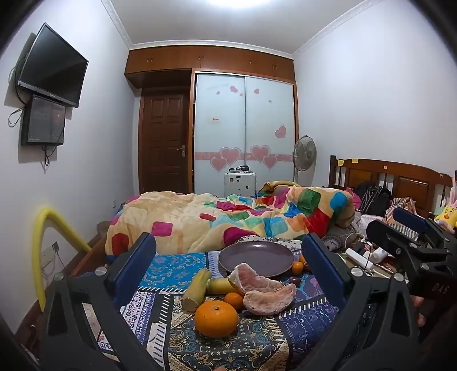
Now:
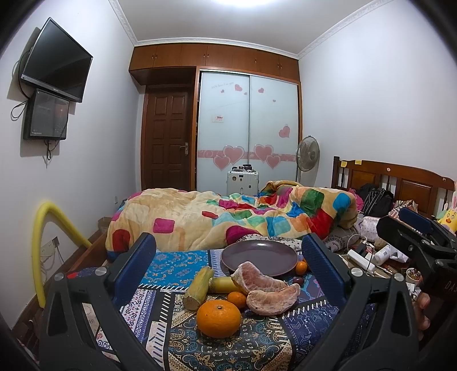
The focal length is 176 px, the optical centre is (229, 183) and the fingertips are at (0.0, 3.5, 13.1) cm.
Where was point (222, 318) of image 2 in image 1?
[219, 318]
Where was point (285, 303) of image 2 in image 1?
[281, 303]
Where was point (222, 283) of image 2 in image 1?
[219, 284]
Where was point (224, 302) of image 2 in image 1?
[221, 303]
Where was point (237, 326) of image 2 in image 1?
[234, 326]
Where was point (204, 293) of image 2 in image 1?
[201, 294]
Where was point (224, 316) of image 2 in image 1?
[221, 316]
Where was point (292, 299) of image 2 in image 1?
[289, 299]
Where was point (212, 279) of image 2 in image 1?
[210, 281]
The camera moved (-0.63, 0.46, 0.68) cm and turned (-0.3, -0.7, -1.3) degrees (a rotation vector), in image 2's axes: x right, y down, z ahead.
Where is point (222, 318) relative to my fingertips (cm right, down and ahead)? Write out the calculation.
Match in image 1: (219, 318)
Lens distortion: too large to triangulate
Depth ≈ 18.6 cm
Right of the camera ≈ -0.8 cm
Down from the camera ≈ 18.2 cm
Offset = (right, down, depth) − fingertips = (-0.8, 18.2, 18.6) − (0.0, 3.5, 13.1) = (-0.8, 14.7, 5.5) cm
Would the fingertips close on that exact spot? no
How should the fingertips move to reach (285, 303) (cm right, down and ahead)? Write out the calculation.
Match in image 1: (281, 303)
Lens distortion: too large to triangulate
Depth ≈ 23.8 cm
Right of the camera ≈ 9.6 cm
Down from the camera ≈ 20.4 cm
Offset = (right, down, depth) − fingertips = (9.6, 20.4, 23.8) − (0.0, 3.5, 13.1) = (9.6, 16.9, 10.7) cm
Would the fingertips close on that exact spot? no
